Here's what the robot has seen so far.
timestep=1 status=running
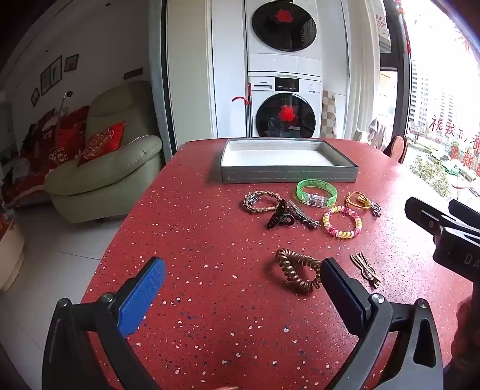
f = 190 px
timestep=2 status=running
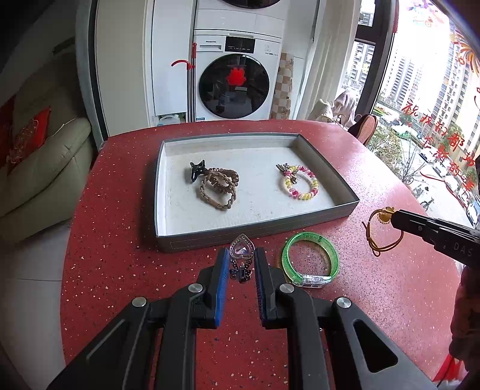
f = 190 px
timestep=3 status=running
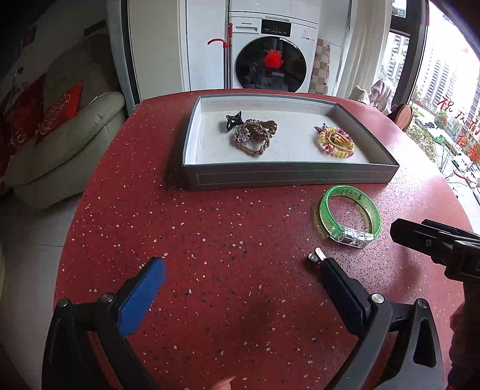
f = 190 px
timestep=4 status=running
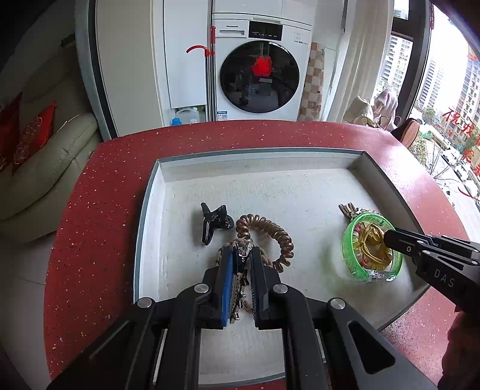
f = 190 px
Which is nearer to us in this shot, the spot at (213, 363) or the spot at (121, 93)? I'd say the spot at (213, 363).
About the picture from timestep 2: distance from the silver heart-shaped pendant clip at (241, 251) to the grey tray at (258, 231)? About 0.089 m, straight-line.
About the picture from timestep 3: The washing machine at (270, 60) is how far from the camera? Its depth is about 0.937 m.
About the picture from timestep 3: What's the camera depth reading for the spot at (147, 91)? About 0.775 m from the camera.
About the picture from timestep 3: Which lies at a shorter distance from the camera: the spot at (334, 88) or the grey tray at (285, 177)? The grey tray at (285, 177) is nearer the lens.
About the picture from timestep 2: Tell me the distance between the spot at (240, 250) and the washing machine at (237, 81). Around 1.267 m.
